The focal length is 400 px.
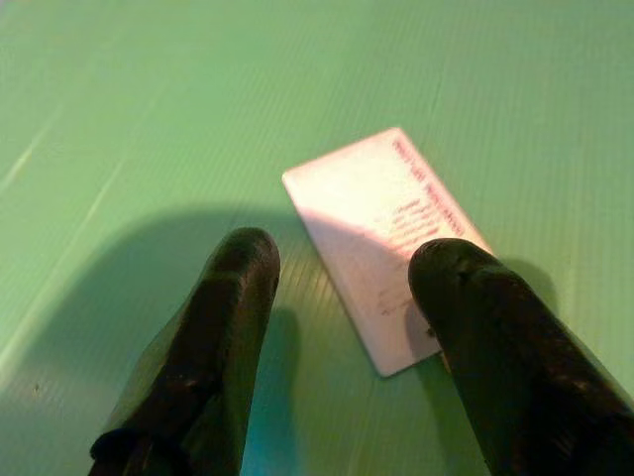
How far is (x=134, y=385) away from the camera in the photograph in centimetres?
6.0

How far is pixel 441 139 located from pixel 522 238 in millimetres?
43

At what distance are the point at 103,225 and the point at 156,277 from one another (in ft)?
0.102

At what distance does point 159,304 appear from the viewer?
0.125 meters

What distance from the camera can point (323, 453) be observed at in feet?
0.329

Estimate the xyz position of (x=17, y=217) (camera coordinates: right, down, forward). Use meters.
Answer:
(-0.110, -0.006, 0.147)

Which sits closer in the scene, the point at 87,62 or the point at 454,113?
the point at 454,113

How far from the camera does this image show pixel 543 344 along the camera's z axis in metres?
0.063

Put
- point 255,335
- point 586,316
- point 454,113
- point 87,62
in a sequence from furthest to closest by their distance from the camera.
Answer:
point 87,62
point 454,113
point 586,316
point 255,335

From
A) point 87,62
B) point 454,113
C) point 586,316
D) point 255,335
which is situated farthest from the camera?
point 87,62

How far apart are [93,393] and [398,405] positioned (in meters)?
0.086

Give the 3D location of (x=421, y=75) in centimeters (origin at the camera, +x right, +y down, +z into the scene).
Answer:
(4.0, -6.1, 15.4)

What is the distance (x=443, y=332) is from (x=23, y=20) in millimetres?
246

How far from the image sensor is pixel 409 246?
4.73 inches

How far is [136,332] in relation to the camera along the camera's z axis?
4.80 inches

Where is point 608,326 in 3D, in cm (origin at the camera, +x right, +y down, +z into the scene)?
(7.6, 2.4, 10.4)

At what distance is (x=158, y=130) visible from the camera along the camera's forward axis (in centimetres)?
15.9

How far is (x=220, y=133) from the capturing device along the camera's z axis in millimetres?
154

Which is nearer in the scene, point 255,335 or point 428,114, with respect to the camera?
point 255,335

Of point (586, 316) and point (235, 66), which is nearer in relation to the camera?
point (586, 316)

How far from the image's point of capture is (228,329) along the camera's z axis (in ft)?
0.212

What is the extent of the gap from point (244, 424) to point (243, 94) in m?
0.127

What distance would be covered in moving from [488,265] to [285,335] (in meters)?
0.060
